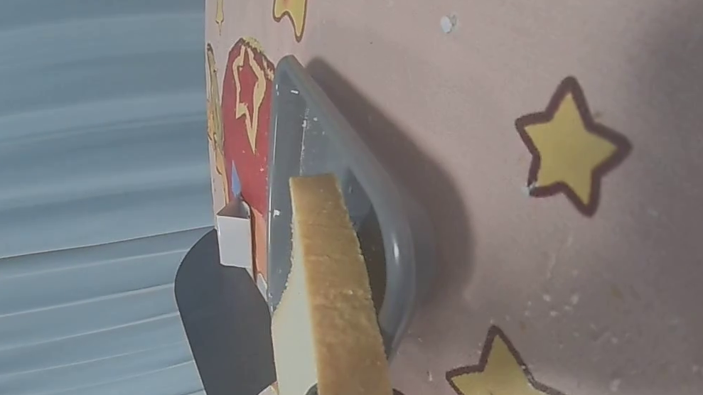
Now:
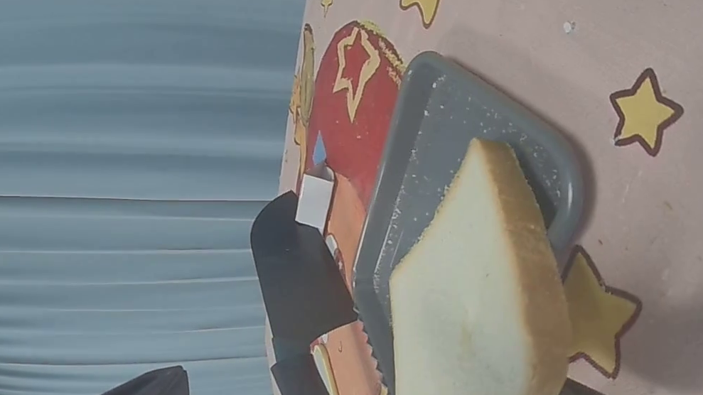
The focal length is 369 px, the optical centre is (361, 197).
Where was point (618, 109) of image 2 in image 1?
[530, 142]
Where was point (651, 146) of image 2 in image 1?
[584, 201]
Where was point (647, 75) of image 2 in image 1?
[568, 89]
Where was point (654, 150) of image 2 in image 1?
[589, 207]
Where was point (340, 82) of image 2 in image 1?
[240, 107]
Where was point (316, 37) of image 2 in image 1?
[216, 57]
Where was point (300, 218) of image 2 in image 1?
[224, 260]
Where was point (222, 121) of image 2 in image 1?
[153, 152]
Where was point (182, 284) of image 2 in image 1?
[144, 323]
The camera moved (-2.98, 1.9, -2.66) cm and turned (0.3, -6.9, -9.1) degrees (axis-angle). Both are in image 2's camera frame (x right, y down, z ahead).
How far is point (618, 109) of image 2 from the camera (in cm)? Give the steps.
Same point in image 1: (530, 142)
Lens distortion: too large to triangulate
Depth ≈ 8.2 cm
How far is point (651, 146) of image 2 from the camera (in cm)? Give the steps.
Same point in image 1: (584, 201)
Lens distortion: too large to triangulate
Depth ≈ 7.5 cm
